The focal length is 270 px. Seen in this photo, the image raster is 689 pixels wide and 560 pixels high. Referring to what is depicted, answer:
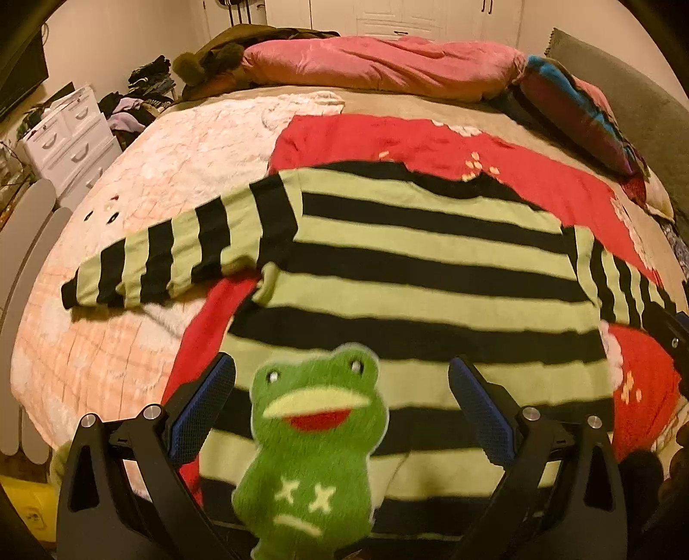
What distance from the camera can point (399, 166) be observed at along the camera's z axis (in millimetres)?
352

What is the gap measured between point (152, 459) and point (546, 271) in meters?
0.384

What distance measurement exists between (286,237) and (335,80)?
64.1 centimetres

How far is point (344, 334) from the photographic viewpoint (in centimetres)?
22.7

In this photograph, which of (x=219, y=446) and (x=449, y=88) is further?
(x=449, y=88)

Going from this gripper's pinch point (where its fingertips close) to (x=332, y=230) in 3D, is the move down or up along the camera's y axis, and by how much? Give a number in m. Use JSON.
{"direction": "up", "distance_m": 0.095}

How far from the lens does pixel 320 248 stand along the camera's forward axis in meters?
0.280

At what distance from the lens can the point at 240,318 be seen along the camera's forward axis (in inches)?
8.90

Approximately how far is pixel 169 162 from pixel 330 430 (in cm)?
57.5

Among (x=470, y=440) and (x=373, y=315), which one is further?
(x=373, y=315)

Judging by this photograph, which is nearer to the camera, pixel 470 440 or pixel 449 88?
pixel 470 440

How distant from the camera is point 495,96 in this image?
59.4 cm

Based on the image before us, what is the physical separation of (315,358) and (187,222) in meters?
0.262

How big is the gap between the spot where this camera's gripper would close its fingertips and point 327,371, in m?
0.071

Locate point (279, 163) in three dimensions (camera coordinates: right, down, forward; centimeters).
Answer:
(-9.0, -17.2, 34.4)

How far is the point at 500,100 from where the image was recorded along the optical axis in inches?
23.52

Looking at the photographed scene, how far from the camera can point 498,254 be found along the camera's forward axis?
0.922ft

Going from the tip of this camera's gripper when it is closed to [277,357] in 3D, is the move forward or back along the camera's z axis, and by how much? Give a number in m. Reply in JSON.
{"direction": "forward", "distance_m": 0.080}

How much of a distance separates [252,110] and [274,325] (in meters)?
0.609

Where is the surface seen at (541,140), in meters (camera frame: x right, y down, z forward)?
(0.584, -0.420, 0.524)

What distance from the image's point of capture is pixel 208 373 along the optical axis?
0.090 m

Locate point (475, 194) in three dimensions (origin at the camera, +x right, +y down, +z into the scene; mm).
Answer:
(193, -130, 333)

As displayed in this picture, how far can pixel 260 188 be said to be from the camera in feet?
1.059

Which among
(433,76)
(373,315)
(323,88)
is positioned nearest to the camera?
(373,315)

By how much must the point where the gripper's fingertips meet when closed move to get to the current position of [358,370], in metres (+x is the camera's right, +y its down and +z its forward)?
(0.014, 0.034, 0.071)

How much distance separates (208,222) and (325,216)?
0.157m

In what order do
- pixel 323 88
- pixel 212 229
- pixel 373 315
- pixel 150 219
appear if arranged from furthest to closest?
pixel 323 88 > pixel 150 219 > pixel 212 229 > pixel 373 315
